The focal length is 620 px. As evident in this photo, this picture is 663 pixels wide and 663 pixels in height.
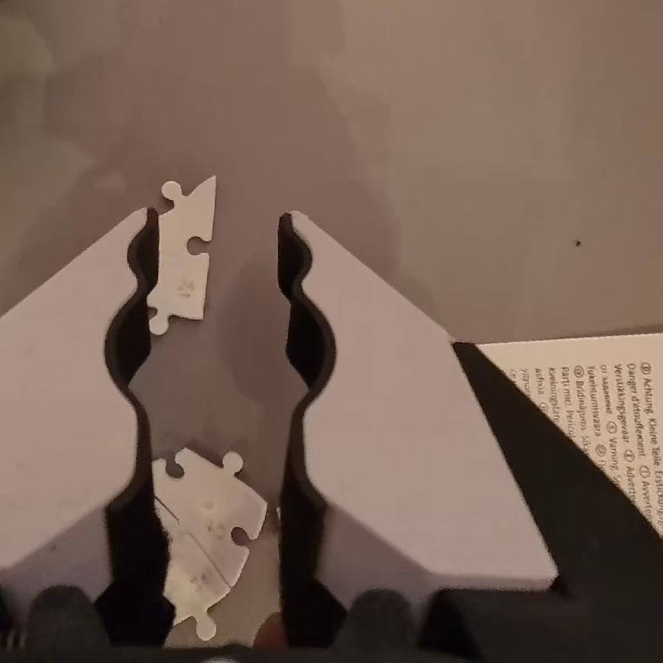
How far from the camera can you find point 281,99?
0.172 meters

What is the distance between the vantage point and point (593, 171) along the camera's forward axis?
0.575ft

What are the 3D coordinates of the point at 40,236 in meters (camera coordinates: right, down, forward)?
(-0.089, -0.030, 0.172)

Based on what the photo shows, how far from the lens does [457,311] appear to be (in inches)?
6.96

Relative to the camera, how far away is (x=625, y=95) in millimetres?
174

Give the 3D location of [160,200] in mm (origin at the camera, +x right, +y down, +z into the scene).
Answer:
(-52, -40, 173)

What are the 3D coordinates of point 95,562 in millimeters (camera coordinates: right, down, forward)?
(-27, 26, 68)

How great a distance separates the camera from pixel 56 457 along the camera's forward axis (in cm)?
7.1

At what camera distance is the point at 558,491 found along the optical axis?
8.0 cm

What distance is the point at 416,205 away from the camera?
0.175 metres

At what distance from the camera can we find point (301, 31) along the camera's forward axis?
0.171 meters

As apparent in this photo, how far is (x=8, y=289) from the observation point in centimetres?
17.2
